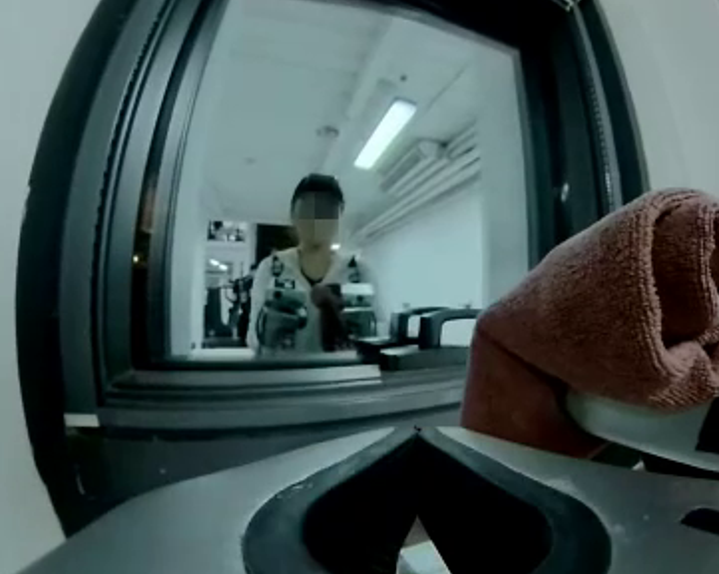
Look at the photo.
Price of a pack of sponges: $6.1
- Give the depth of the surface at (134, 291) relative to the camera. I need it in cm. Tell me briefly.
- Seen from the camera, the surface at (134, 291) lies at a depth of 30.3 cm.
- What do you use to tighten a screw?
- A screwdriver
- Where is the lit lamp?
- The lit lamp is on the ceiling.
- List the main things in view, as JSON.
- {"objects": ["window", "towel", "person", "ceiling light", "gripper"]}
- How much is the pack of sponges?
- $6.1
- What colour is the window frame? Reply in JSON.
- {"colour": "black"}
